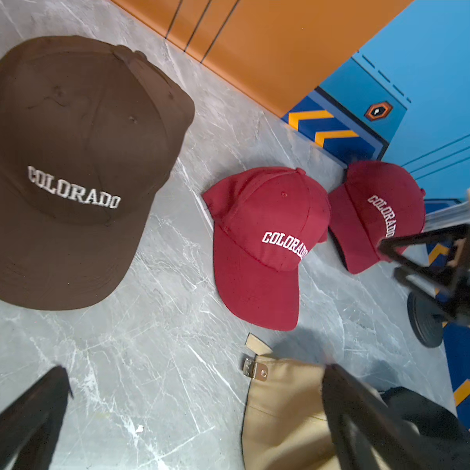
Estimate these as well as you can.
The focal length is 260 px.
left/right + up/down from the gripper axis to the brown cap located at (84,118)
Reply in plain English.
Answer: The sideways and vertical offset from the gripper's axis to the brown cap located at (84,118) is 8.4cm to the left and 6.9cm up.
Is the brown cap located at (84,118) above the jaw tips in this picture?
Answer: Yes.
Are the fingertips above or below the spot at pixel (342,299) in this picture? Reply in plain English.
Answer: In the picture, the fingertips are below the spot at pixel (342,299).
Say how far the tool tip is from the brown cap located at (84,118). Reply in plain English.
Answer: Distance from the claw tips to the brown cap located at (84,118) is estimated at 18.4cm.
